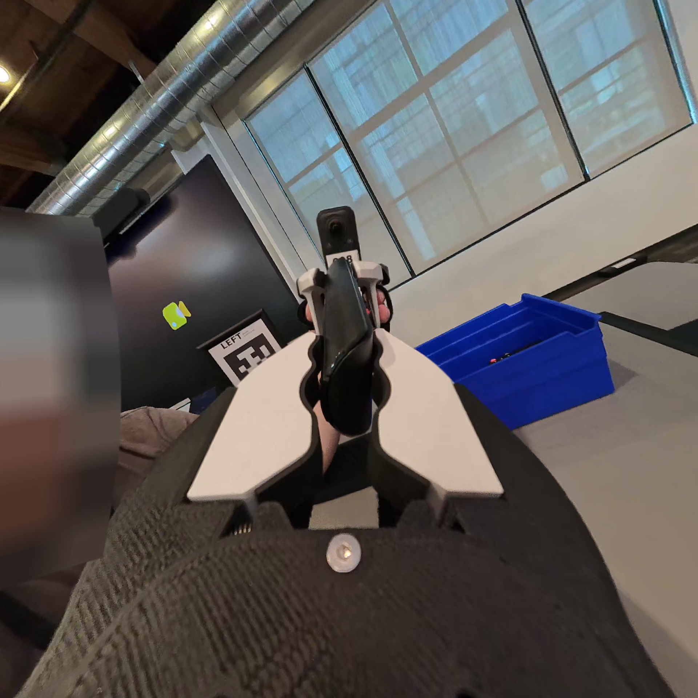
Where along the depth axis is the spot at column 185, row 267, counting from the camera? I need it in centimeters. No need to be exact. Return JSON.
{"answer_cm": 159}

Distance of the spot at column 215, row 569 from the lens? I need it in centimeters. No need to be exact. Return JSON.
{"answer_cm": 5}

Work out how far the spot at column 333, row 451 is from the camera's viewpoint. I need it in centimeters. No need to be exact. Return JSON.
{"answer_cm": 45}

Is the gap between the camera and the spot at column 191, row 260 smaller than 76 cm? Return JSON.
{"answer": false}

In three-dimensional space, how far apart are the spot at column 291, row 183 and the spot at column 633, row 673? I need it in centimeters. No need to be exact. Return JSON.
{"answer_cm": 327}

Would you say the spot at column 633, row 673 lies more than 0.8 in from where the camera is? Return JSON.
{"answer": true}

